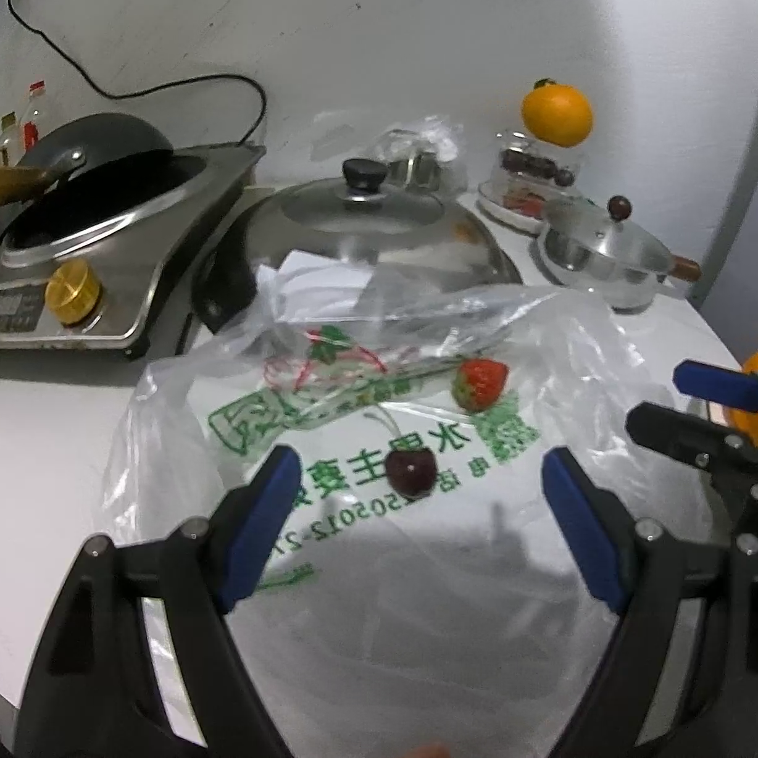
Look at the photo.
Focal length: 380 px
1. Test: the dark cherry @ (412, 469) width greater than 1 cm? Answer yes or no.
yes
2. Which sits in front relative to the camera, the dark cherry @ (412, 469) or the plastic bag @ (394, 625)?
the plastic bag
